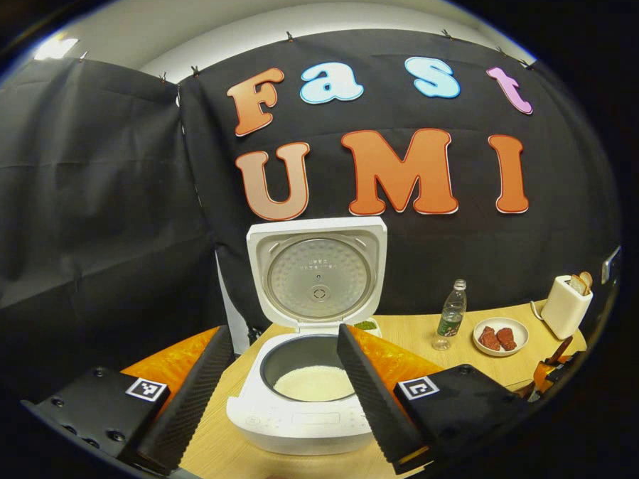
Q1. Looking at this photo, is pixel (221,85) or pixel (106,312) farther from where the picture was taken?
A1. pixel (221,85)

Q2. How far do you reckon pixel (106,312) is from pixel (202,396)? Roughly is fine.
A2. 0.68 metres

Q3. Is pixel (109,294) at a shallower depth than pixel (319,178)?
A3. yes

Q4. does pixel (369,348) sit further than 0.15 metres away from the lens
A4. no

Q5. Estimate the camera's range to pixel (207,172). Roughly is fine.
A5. 0.93 metres

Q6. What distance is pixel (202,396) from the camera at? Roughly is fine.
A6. 0.08 metres

